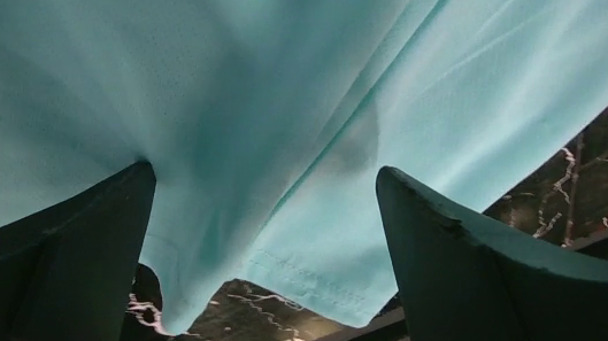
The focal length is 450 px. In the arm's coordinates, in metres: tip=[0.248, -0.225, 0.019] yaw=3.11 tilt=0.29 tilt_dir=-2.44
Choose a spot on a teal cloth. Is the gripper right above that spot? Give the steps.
Teal cloth: pixel (276, 20)
Spot straight below the gripper: (263, 175)
Gap right in the picture ~ 0.004 m
Gap up in the picture ~ 0.053 m
Picture right, in the arm's axes = (cos(yaw), sin(yaw)) = (cos(3.11), sin(3.11)) = (-1.000, 0.032)
Picture up, in the arm's axes = (-sin(yaw), cos(yaw)) = (-0.032, -1.000)
Move = gap right * picture right + gap up * picture up = 0.004 * (-1.000, 0.032) + 0.053 * (-0.032, -1.000) = (-0.006, -0.053) m
New position = tip + move = (0.248, -0.225) + (-0.006, -0.053) = (0.242, -0.278) m
Distance to move = sqrt((-0.006)**2 + (-0.053)**2) = 0.053 m
Lined up (within 0.02 m)? 0.053 >= 0.02, so no
